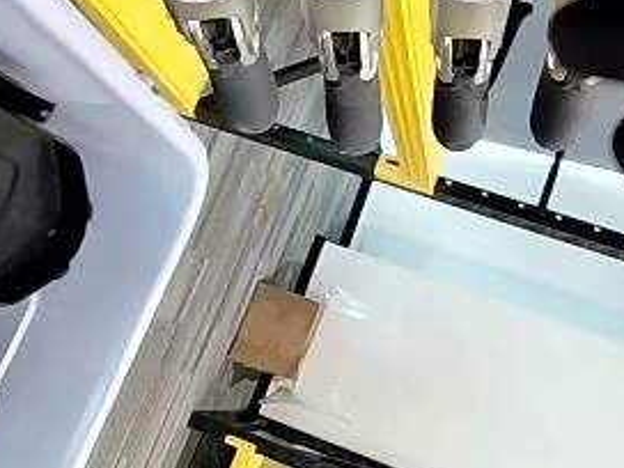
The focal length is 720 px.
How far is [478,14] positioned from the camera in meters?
0.144

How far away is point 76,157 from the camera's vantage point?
19.68 inches

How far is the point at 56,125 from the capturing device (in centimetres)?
49.8

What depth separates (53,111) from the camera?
18.56 inches

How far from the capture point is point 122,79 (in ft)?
1.423

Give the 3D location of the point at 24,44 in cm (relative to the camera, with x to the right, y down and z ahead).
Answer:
(-14.3, -9.5, 38.9)

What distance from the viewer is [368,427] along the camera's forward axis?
187.8 cm

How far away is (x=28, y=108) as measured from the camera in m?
0.450

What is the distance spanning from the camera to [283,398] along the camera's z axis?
5.759 ft

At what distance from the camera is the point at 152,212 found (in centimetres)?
56.1
